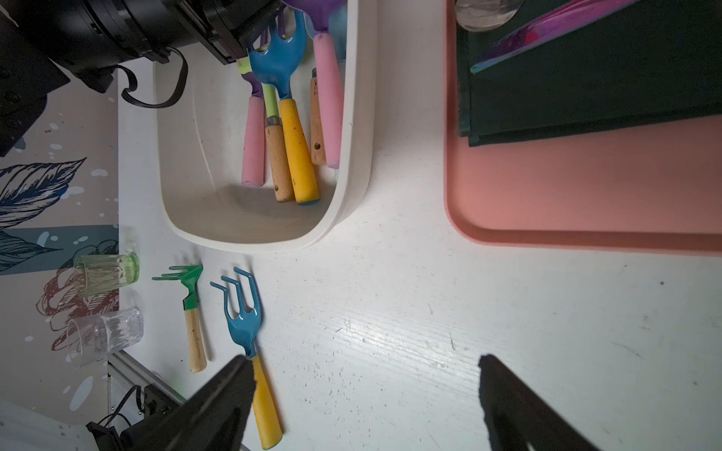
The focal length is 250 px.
Which 3D move takes the yellow handle at pixel (x=297, y=147) to the pink handle at pixel (x=254, y=144), stated as camera left/right, up/down and forward/back distances?
a) right 0.07 m; up 0.02 m; forward 0.05 m b) left 0.07 m; up 0.02 m; forward 0.05 m
b

Given that the pink handle at pixel (x=254, y=144) won't move, must the pink tray at pixel (x=618, y=190) go left or right to reach it?
a) left b) right
a

How far should the wooden handle at pixel (x=196, y=351) move left/right, up/down and forward/back, in the camera's frame, to reach where the yellow handle at pixel (x=297, y=147) is?
a) right 0.19 m; down 0.26 m; back 0.12 m b) right 0.19 m; up 0.26 m; back 0.12 m c) left 0.19 m; down 0.26 m; back 0.12 m d) left 0.19 m; up 0.26 m; back 0.12 m
b

Looking at the pink handle at pixel (x=254, y=144), would the pink tray at pixel (x=618, y=190) have to come closer to the camera or go farther from it to end up there?
a) closer b) farther
b

To increase the distance from the pink tray at pixel (x=618, y=190), which vertical direction in the image should the gripper take?
a) up b) down
b

